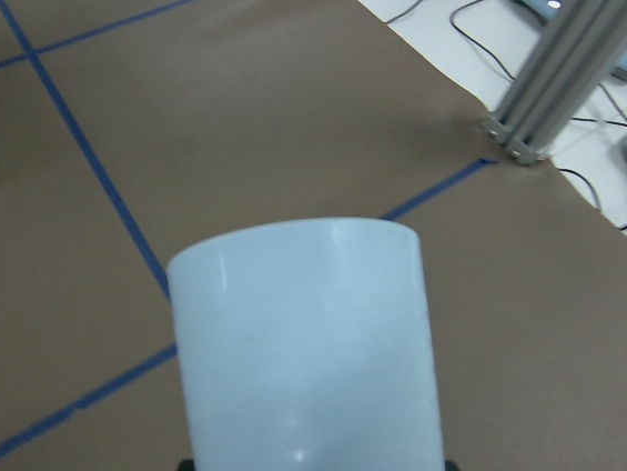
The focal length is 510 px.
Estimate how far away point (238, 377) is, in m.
0.11
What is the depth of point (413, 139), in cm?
55.3
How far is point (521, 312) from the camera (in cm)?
45.0
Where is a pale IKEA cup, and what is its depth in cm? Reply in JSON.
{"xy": [300, 316], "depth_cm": 11.0}
